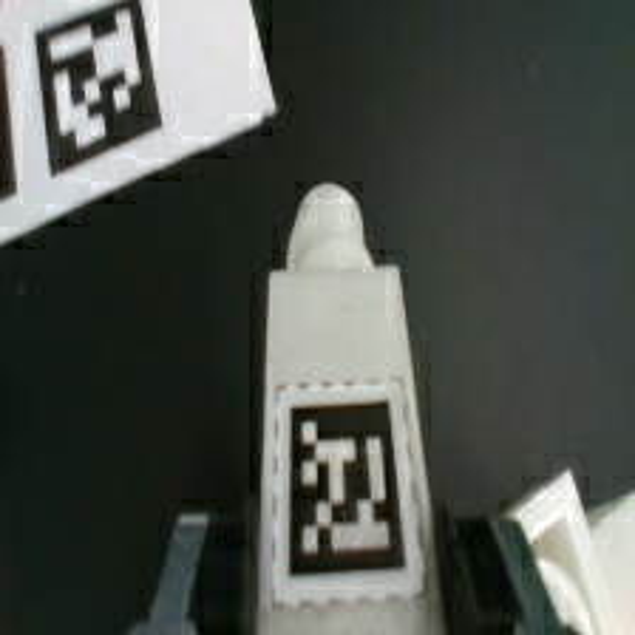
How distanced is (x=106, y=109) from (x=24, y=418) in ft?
0.269

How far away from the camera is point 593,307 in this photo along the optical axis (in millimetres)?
201

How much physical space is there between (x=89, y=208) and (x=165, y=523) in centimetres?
8.4

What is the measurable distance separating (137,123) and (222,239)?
0.166 ft

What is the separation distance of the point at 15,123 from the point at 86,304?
0.061 m

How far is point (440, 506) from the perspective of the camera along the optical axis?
166 millimetres

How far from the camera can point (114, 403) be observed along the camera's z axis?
175 mm

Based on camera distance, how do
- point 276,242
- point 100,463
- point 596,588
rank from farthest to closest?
point 276,242 → point 100,463 → point 596,588

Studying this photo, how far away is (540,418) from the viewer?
0.188 metres

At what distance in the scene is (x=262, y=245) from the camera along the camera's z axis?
0.638 ft

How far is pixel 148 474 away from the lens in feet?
0.559

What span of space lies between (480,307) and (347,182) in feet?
0.219

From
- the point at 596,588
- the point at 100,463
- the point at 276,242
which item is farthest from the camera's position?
the point at 276,242

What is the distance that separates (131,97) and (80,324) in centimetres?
6.3

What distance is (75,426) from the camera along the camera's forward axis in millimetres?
172

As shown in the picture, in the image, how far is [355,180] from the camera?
205mm

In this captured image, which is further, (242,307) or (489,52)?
(489,52)

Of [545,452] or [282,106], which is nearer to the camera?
[545,452]

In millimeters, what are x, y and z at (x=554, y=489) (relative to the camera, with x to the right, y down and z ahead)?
(77, 33, 150)

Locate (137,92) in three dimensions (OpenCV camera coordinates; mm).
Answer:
(-84, -57, 205)

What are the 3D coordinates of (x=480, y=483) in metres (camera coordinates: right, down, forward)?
(0.064, 0.039, 0.180)

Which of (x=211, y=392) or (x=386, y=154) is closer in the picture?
(x=211, y=392)

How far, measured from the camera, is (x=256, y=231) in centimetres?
19.6
